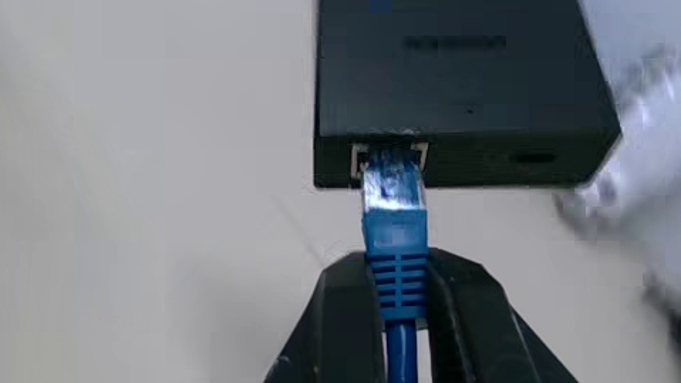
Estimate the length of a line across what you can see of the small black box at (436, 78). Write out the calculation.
Actual size ≈ 5.2 cm
Endpoints: (317, 79), (602, 77)
Size in the image = √((602 - 317)² + (79 - 77)²) = 285 px
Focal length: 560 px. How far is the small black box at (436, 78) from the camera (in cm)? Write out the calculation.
Depth = focal length · actual size / size in the image = 560 · 5.2 / 285 = 10.2 cm
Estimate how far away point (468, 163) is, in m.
0.103
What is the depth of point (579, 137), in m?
0.098
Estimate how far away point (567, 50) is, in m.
0.105
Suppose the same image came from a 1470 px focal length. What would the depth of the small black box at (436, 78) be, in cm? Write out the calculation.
Depth = focal length · actual size / size in the image = 1470 · 5.2 / 285 = 26.8 cm
